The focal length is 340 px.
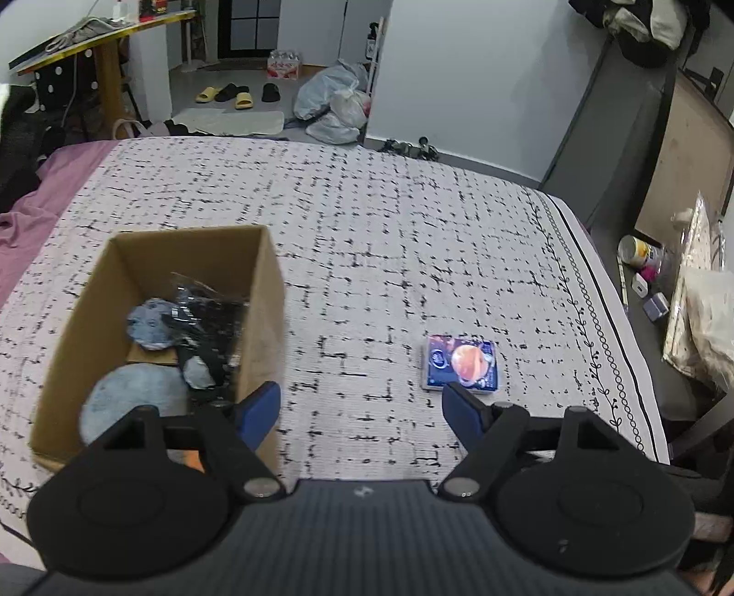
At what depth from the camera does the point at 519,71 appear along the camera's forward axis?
1069mm

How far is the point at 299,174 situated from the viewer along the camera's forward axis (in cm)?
49.2

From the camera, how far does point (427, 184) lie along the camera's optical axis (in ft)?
1.693

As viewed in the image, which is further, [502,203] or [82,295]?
[502,203]

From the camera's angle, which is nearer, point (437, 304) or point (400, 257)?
point (437, 304)

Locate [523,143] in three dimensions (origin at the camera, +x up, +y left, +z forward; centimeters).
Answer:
(76.6, -75.9, 134.7)

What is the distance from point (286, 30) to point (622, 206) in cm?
249.4

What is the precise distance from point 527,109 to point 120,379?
164.5cm

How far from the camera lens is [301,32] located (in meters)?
1.872

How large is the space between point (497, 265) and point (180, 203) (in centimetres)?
44.9

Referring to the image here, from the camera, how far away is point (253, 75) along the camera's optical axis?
2.038m

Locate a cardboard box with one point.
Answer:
(269,294)

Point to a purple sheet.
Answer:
[28, 206]

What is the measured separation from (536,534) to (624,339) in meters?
0.475

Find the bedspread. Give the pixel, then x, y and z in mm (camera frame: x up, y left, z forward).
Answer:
(367,229), at (98, -7, 428)

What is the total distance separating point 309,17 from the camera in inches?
69.57

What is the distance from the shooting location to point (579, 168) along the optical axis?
1175 millimetres

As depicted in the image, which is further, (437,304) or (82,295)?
(437,304)

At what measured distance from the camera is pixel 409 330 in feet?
1.149

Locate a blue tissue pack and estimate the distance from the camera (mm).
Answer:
(461, 363), 309 mm

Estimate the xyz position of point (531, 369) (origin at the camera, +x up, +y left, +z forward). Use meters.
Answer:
(-0.070, -0.189, 0.344)
